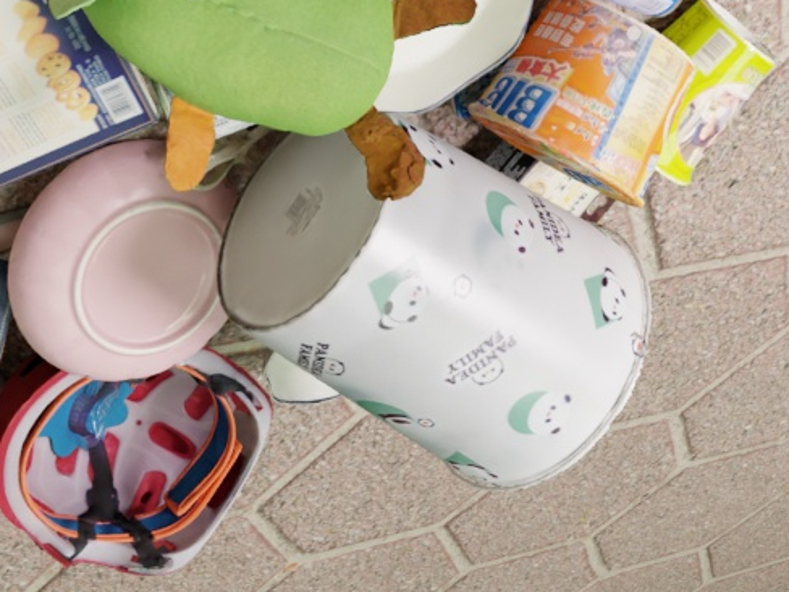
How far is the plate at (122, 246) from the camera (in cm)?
109.5
